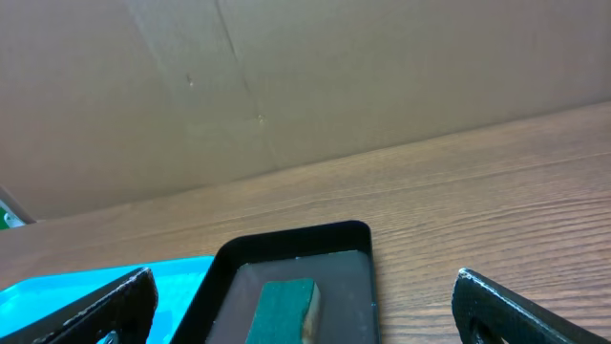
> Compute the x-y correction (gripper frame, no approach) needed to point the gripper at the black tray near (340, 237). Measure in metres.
right by 0.043 / down by 0.154
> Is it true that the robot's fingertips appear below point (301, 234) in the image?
yes
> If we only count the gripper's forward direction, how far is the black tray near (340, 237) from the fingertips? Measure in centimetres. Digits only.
23.2
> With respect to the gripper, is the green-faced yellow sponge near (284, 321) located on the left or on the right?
left
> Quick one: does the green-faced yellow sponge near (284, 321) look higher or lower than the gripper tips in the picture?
lower
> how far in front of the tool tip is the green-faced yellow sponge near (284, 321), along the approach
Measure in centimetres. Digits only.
11.9
